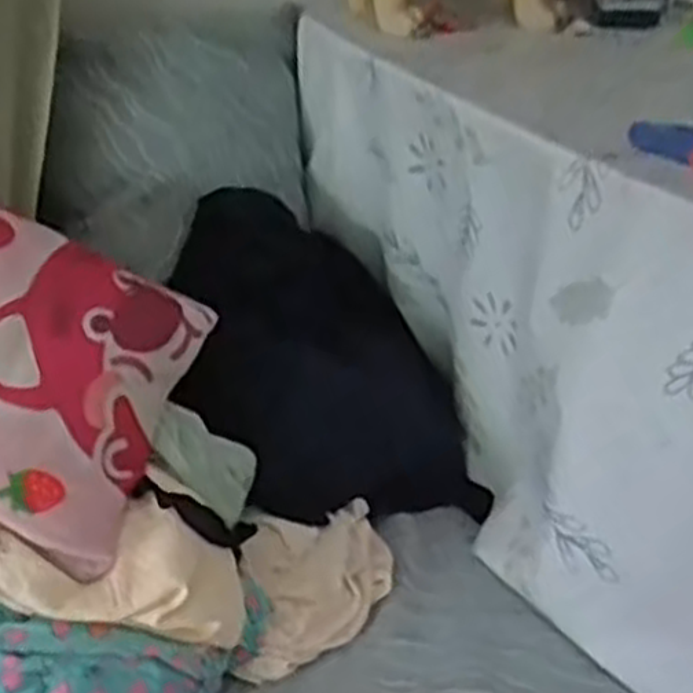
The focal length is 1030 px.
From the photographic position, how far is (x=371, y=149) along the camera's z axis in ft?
3.127

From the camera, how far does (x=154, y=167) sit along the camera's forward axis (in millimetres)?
962

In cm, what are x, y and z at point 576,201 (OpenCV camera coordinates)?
(14.7, -9.2, 71.7)

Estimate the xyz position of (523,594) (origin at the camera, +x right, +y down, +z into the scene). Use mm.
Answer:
(137, 197, 817)

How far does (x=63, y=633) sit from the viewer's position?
0.595 m

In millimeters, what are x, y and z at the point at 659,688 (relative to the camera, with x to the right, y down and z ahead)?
(223, 247, 751)

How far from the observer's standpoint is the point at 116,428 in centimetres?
67.0

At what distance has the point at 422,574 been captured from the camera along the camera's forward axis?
2.753ft

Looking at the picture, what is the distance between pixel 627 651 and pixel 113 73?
65.7cm

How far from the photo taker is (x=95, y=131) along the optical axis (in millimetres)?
961

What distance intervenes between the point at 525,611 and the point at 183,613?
0.291 metres

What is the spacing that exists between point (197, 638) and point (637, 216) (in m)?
0.381

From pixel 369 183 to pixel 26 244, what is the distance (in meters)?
0.349

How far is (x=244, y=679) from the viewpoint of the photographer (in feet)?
2.342

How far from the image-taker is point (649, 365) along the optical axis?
2.251 feet

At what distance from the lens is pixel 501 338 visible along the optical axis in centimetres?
86.5

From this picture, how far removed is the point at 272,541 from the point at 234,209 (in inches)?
13.13
